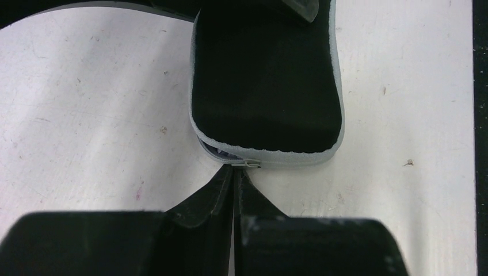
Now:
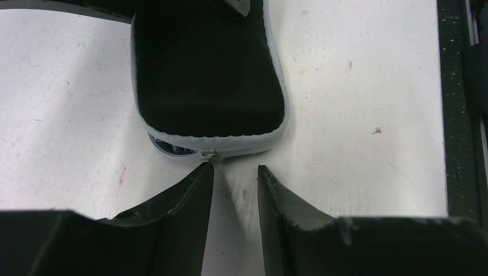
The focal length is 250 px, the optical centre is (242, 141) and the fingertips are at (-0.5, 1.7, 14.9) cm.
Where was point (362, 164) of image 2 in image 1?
[393, 196]
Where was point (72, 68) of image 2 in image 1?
[84, 63]
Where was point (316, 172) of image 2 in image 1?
[347, 201]
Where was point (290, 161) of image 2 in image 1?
[320, 187]
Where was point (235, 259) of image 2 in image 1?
out of view
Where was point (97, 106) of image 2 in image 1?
[112, 109]
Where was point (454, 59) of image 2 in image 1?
[482, 92]
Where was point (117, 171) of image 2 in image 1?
[133, 184]
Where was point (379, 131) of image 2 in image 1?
[411, 164]
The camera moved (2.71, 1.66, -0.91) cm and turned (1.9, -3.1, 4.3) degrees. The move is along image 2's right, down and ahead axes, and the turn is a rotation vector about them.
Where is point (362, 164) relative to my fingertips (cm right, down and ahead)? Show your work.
Same point in image 1: (393, 196)
Lens distortion: small
With the camera's turn undone = (393, 196) rotated by (-1.9, 3.1, -4.3) degrees = (418, 194)
Parallax in x = 418 - 362 = 56 px
Pixels from centre = 418 - 242 = 176 px
Depth = (focal length * move right - pixels from centre * move ahead) / parallax = (250 * 2.71 - 176 * (-0.91)) / 56 = (677.5 - (-160.16)) / 56 = 837.66 / 56 = 15.0 cm
Right of the camera = (x - centre x) * depth / focal length = (362 - 242) * 15.0 / 250 = 7.2 cm
Down from the camera = (y - centre y) * depth / focal length = (164 - 141) * 15.0 / 250 = 1.4 cm
Offset = (right, down, depth) - fingertips = (7.2, 1.4, 15.0) - (-0.5, 1.7, 14.9) = (7.7, -0.3, 0.1) cm
If I closed now, would that point be between the fingertips? no
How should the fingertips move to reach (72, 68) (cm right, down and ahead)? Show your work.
Same point in image 1: (84, 63)
Lens distortion: small
With the camera's turn undone = (84, 63) rotated by (-1.9, 3.1, -4.3) degrees = (99, 85)
Parallax in x = 99 - 72 = 27 px
Pixels from centre = 99 - 242 = -143 px
Depth = (focal length * move right - pixels from centre * move ahead) / parallax = (250 * 2.71 - (-143) * (-0.91)) / 27 = (677.5 - 130.13) / 27 = 547.37 / 27 = 20.3 cm
Right of the camera ≈ -14.0 cm
Down from the camera ≈ -6.0 cm
Offset = (right, down, depth) - fingertips = (-14.0, -6.0, 20.3) - (-0.5, 1.7, 14.9) = (-13.5, -7.7, 5.4) cm
If I closed now, would that point be between the fingertips? no
